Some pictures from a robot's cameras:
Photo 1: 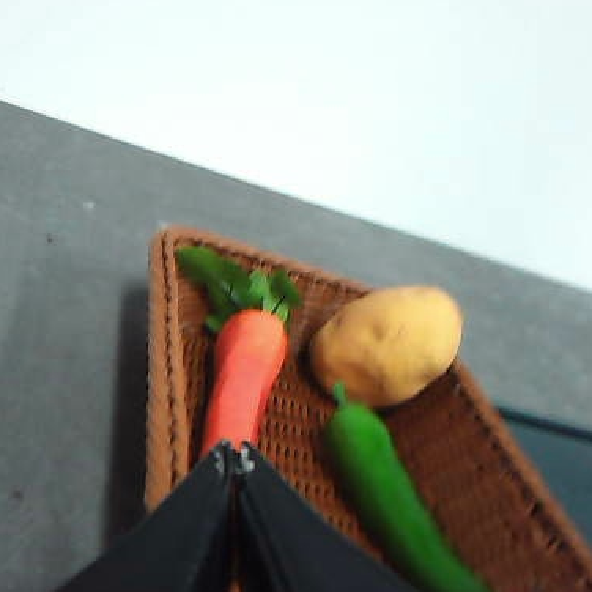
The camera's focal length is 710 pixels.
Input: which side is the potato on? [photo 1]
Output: right
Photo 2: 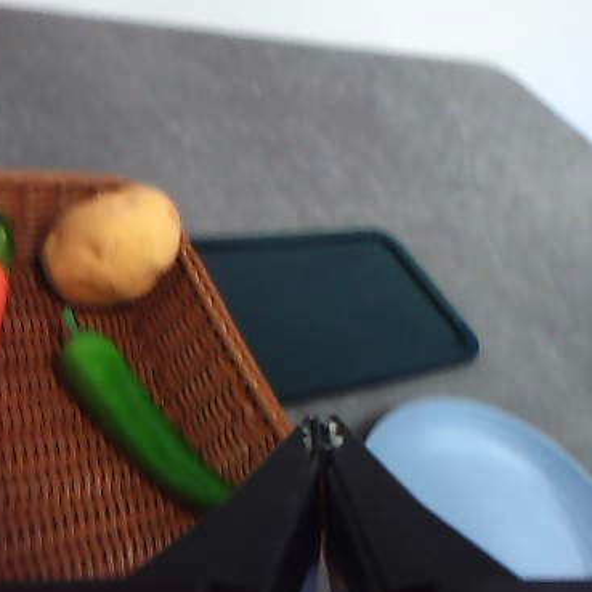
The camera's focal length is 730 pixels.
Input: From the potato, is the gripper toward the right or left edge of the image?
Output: right
